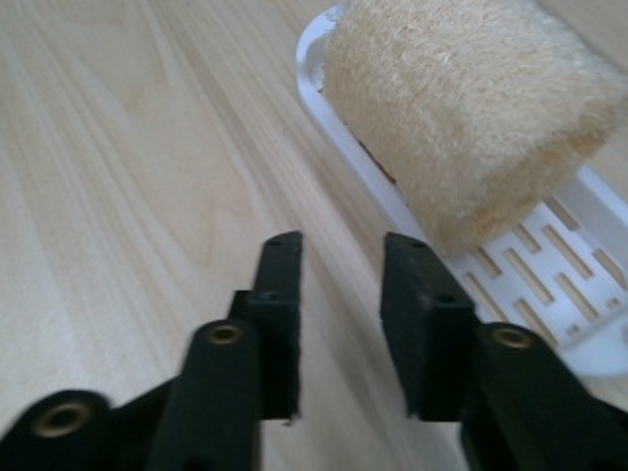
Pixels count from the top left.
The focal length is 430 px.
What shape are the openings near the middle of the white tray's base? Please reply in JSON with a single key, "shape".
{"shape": "elongated slots"}
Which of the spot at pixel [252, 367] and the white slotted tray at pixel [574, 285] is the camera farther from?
white slotted tray at pixel [574, 285]
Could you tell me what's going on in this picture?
A black two-fingered gripper reaches in from the bottom of the view, with its jaws open and nothing between them. Beyond it, a coarse beige sponge, which looks like a loofah, rests on a white slotted tray. Everything sits over a pale surface with a wood grain pattern.
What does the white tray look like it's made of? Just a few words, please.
White plastic, it seems
